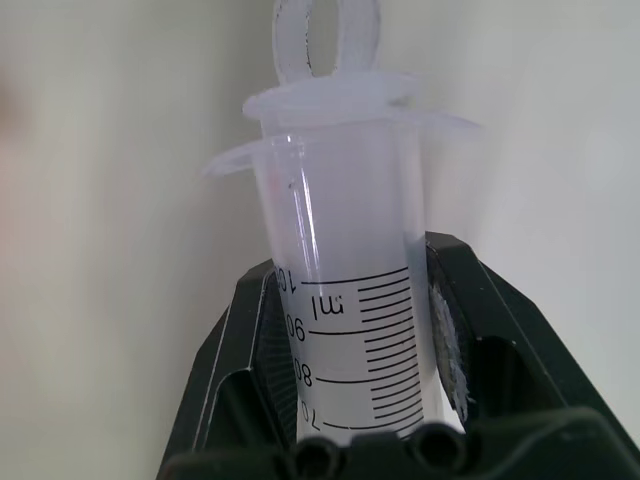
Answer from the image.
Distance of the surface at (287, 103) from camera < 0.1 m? yep
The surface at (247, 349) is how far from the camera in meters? Its depth is about 0.065 m.
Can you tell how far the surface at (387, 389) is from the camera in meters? About 0.080 m from the camera.
